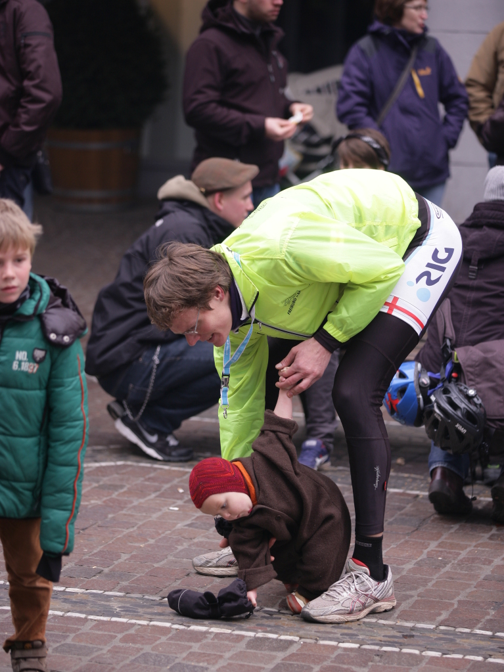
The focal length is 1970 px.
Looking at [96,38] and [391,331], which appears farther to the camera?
[96,38]

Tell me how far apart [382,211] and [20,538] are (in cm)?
185

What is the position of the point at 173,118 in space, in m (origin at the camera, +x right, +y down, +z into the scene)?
(-0.92, -2.52, 22.89)

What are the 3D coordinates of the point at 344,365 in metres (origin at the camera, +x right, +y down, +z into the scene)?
(0.33, 0.11, 7.07)

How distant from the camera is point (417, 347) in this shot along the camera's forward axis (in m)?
13.4

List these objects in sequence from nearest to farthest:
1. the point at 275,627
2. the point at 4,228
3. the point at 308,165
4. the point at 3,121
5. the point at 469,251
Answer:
1. the point at 4,228
2. the point at 275,627
3. the point at 469,251
4. the point at 3,121
5. the point at 308,165

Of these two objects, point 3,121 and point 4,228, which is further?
point 3,121

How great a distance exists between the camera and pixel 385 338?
22.8ft

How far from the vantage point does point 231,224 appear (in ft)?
34.3

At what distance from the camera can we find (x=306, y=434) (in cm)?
1083

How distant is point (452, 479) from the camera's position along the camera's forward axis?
345 inches

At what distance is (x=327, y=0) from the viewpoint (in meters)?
21.1

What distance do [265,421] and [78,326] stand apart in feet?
3.77

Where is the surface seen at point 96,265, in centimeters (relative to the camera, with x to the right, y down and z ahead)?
(-144, -65, 1836)

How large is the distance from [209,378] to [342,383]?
343 cm

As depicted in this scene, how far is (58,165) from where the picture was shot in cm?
2147

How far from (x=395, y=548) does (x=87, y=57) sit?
12.9 meters

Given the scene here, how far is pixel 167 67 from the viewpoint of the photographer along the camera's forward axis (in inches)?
891

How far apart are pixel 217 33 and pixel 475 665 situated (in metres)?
6.97

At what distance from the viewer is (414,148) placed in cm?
1286

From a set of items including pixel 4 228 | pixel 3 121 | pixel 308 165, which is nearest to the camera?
pixel 4 228

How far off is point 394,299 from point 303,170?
1272cm

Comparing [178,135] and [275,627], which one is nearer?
[275,627]
